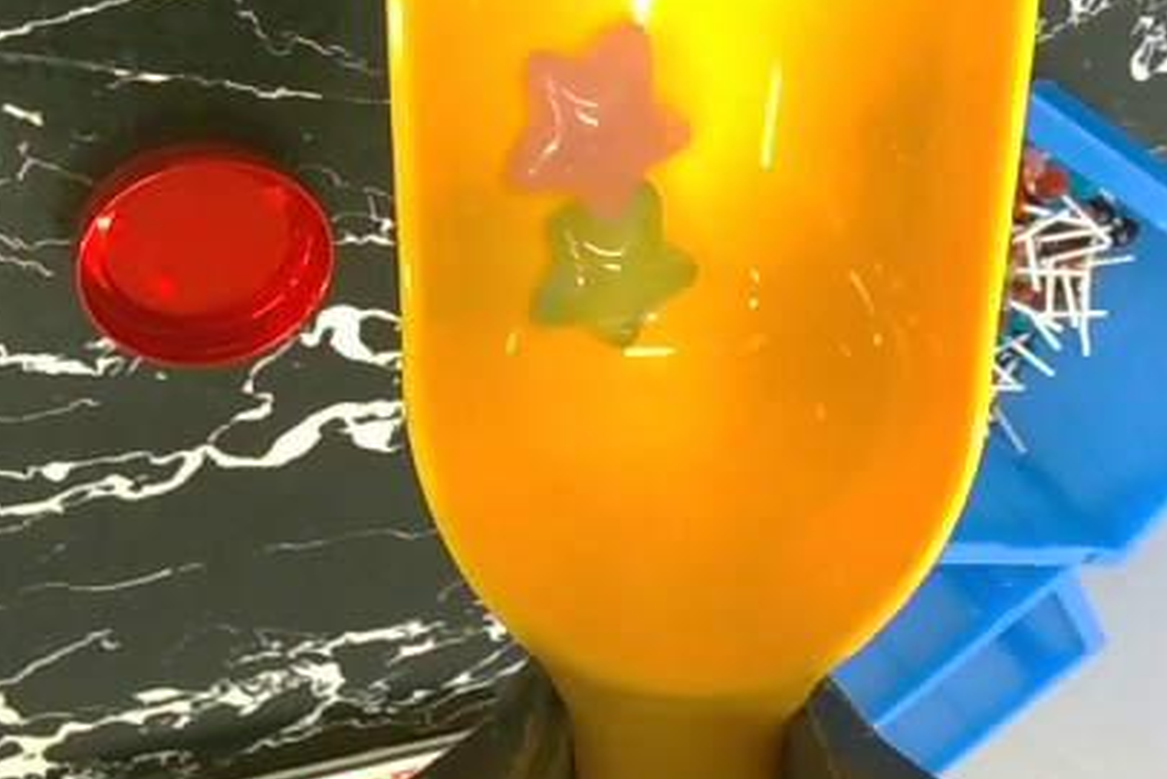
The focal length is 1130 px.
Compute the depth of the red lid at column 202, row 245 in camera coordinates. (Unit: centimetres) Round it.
About 30 centimetres from the camera.
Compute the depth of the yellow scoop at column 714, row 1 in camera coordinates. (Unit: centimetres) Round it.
About 10 centimetres from the camera.
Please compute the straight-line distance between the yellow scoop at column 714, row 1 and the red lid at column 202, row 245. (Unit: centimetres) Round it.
Straight line: 24 centimetres.
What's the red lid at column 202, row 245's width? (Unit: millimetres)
The red lid at column 202, row 245: about 65 millimetres.
